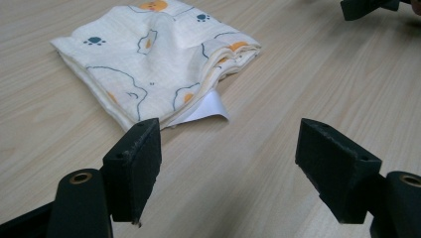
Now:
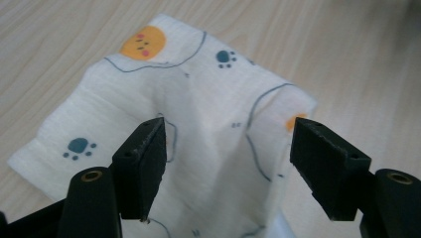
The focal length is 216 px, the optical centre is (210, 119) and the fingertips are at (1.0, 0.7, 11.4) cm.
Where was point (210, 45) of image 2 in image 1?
[195, 11]
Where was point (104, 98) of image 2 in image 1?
[119, 21]
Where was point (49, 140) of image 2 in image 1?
[78, 35]
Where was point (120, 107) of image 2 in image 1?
[127, 26]
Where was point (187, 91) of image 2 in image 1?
[172, 25]
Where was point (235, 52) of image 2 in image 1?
[210, 15]
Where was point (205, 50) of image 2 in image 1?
[190, 12]
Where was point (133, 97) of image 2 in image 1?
[137, 22]
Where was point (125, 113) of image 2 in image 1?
[129, 30]
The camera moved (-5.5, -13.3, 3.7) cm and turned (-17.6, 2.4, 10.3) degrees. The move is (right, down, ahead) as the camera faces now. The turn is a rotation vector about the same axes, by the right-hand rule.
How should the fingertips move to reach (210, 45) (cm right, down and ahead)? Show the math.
Same point in image 1: (195, 11)
Lens distortion: small
Without the rotation = (195, 11) rotated by (17.6, -2.4, -10.3) degrees = (150, -84)
Shift in y = -84 − 45 = -129 px
Pixels from centre = -84 − 119 = -203 px
Depth = (focal length × move down − pixels from centre × move ahead) ÷ shift = (216 × (-13.3) − (-203) × 3.7) ÷ (-129) = (-2872.8 − (-751.1)) ÷ (-129) = -2121.7 ÷ (-129) = 16.4 cm
Right of the camera = (x − centre x) × depth ÷ focal length = (210 − 210) × 16.4 ÷ 216 = 0.0 cm
Down from the camera = (y − centre y) × depth ÷ focal length = (45 − 119) × 16.4 ÷ 216 = -5.6 cm
From the fingertips = (right, down, depth) − fingertips = (0.0, -5.6, 16.4) − (1.0, 0.7, 11.4) = (-1.0, -6.3, 5.0) cm
Is that point where the fingertips would close? no
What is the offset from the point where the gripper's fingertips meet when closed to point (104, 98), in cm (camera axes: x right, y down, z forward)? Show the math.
Same point in image 1: (119, 21)
Lens distortion: small
Without the rotation = (119, 21) rotated by (17.6, -2.4, -10.3) degrees = (61, -53)
Shift in y = -53 − 98 = -151 px
Pixels from centre = -53 − 119 = -172 px
Depth = (focal length × move down − pixels from centre × move ahead) ÷ shift = (216 × (-13.3) − (-172) × 3.7) ÷ (-151) = (-2872.8 − (-636.4)) ÷ (-151) = -2236.4 ÷ (-151) = 14.8 cm
Right of the camera = (x − centre x) × depth ÷ focal length = (104 − 210) × 14.8 ÷ 216 = -7.3 cm
Down from the camera = (y − centre y) × depth ÷ focal length = (98 − 119) × 14.8 ÷ 216 = -1.4 cm
From the fingertips = (right, down, depth) − fingertips = (-7.3, -1.4, 14.8) − (1.0, 0.7, 11.4) = (-8.3, -2.1, 3.4) cm
Is that point where the fingertips would close? no
